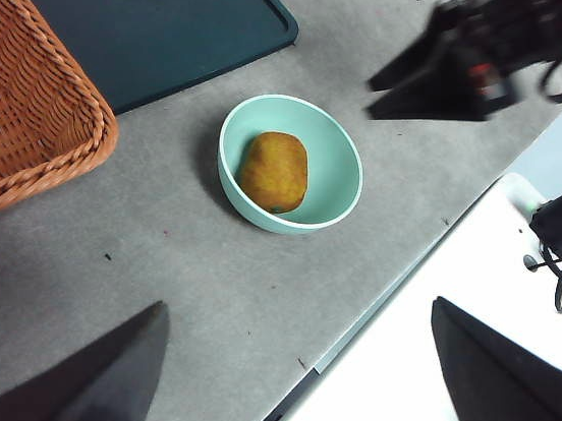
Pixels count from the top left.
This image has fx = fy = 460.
Prompt: Depth reading at the spot at [288, 301] (centimeters)? Answer in a sentence.
Response: I'd say 36.3 cm.

Prompt: How far off is the spot at [298, 352] from whoever took this picture (centimeters)? Answer in a sentence.
Response: It's 34.8 cm away.

Prompt: Need to know the nearer one: the spot at [293, 122] or the spot at [134, 347]. Answer in a sentence.
Response: The spot at [134, 347] sits closer.

Prompt: The spot at [311, 336] is less than 50 cm from camera, true? Answer yes or no.
Response: yes

Prompt: Which is nearest the camera out of the spot at [496, 96] and the spot at [448, 183]? Answer in a sentence.
Response: That's the spot at [496, 96].

Prompt: Next, the distance between the spot at [298, 352] and the spot at [448, 183]. [centimeters] Tell me briefly.
Response: Looks like 25.9 cm.

Prompt: how far is it the spot at [496, 96] to the spot at [288, 301]
[centimeters] Tell me briefly.
Response: About 20.9 cm apart.

